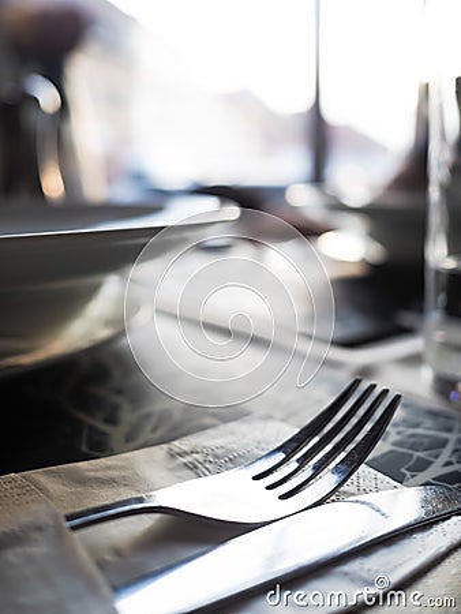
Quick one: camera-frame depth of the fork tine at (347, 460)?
335 millimetres
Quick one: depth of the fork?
329 millimetres
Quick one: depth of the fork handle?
290 millimetres
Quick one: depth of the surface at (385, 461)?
352 millimetres
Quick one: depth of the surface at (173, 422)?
388 millimetres
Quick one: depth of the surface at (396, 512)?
311 millimetres
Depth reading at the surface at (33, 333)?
409 millimetres
